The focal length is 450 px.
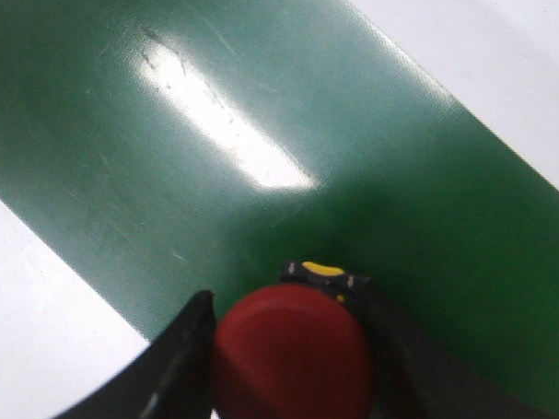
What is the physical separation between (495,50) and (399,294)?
0.478ft

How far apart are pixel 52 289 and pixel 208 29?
0.561 ft

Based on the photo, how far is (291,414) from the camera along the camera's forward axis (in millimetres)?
89

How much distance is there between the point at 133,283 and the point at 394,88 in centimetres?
12.8

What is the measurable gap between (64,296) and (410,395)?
0.232 m

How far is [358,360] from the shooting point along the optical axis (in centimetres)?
9.2

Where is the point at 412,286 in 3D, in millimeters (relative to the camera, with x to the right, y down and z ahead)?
(52, 30, 176)

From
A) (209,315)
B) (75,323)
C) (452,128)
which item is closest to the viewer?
(209,315)

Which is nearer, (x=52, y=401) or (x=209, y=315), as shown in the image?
(x=209, y=315)

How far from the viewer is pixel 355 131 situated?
17.6 cm

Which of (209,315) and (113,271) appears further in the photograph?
(113,271)

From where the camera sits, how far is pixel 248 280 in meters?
0.179

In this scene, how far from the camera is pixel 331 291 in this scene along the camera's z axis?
0.371 feet

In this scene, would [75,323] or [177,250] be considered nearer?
[177,250]

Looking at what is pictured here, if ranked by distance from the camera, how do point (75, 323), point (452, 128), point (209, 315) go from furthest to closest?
point (75, 323) > point (452, 128) > point (209, 315)

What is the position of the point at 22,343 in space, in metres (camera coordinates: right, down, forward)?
(-0.143, 0.075, 0.258)

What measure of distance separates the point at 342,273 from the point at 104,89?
12.3 cm

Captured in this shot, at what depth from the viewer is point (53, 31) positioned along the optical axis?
0.586ft

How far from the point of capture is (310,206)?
17.8 centimetres

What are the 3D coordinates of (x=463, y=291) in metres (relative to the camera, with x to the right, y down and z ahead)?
(0.071, 0.032, 0.175)

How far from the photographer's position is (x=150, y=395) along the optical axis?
0.236 feet

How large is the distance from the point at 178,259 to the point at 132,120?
5.8 centimetres

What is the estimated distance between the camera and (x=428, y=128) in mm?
175
